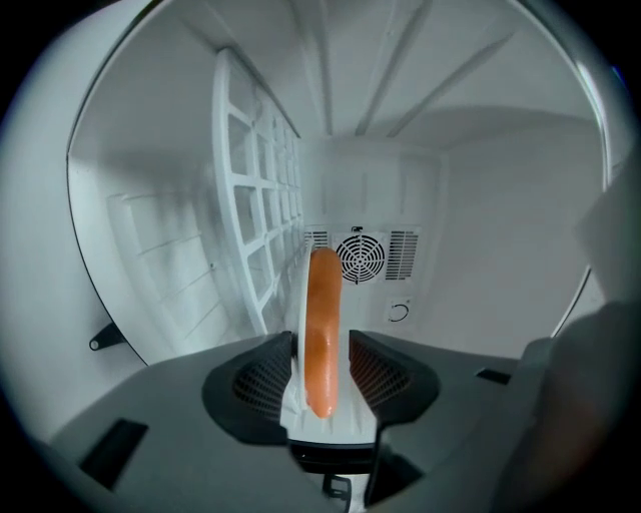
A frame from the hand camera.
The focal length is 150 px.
<question>How far do you reckon pixel (322, 153) is from the round fan vent at (361, 258) (mm)?</question>
<answer>About 167 mm.</answer>
<question>How far away does the round fan vent at (361, 258) sit from the point where this was shot (mm)?</question>
<answer>About 239 mm.</answer>
<question>What's the depth of the white grid rack at (255, 200) in this frame (mm)?</question>
<answer>About 89 mm.</answer>
<question>Find the distance between pixel (280, 126) and pixel (424, 294). Measure in mm.</question>
<answer>About 331 mm.</answer>
<question>What's the depth of pixel (424, 294) in this frame (mm)?</question>
<answer>About 250 mm.</answer>
<question>If you measured straight from the white grid rack at (255, 200) to pixel (443, 216) with a ruler, what would you get (mm)?</question>
<answer>About 258 mm.</answer>
<question>How far back from the lens is pixel (338, 150) (mm)?</question>
<answer>About 182 mm.</answer>
<question>What's the depth to pixel (235, 304) (mm)?</question>
<answer>About 273 mm.</answer>
